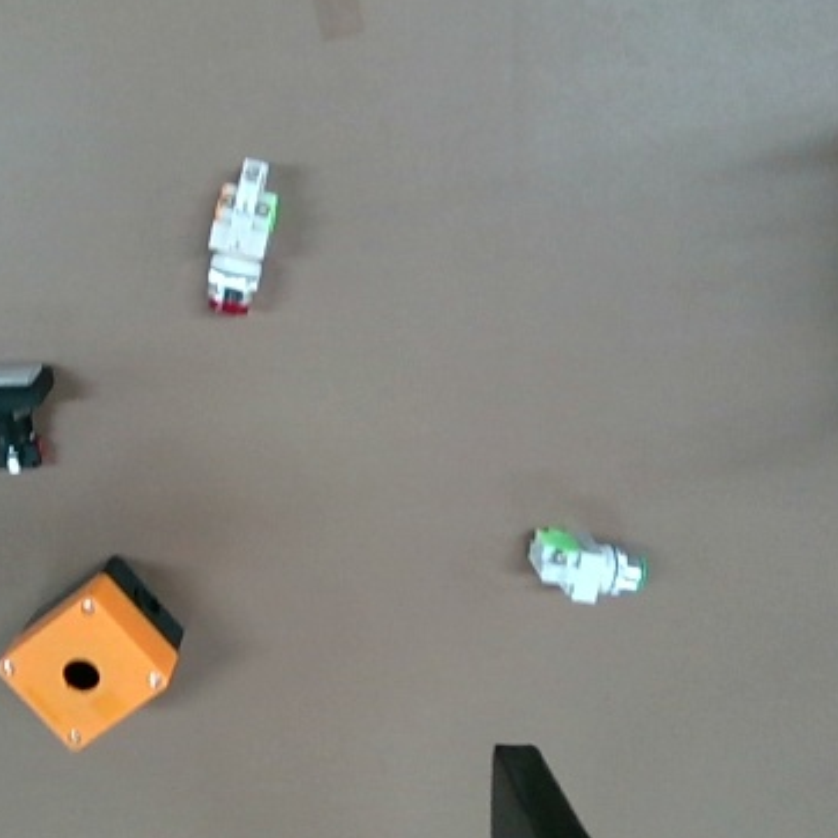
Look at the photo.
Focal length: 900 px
Operator: Estimate the camera's range to the orange box. In cm, please.
Robot: Close to 51.4 cm.
Operator: For a 5 cm opening, is the orange box narrow enough? True or false?
Robot: false
